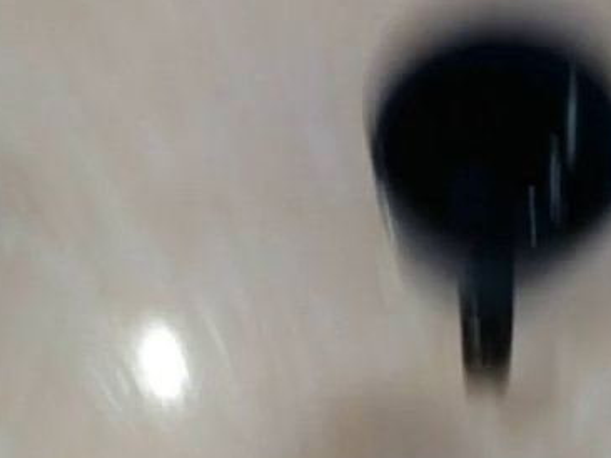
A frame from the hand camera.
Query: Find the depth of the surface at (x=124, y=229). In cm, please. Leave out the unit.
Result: 37.9
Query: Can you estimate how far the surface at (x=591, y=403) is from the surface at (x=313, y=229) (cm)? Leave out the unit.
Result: 14.0
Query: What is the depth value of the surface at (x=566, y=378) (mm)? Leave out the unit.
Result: 345
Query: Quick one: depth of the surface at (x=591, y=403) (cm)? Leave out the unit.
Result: 34.2
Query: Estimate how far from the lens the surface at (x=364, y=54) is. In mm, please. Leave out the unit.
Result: 388
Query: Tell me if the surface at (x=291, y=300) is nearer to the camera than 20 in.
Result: yes
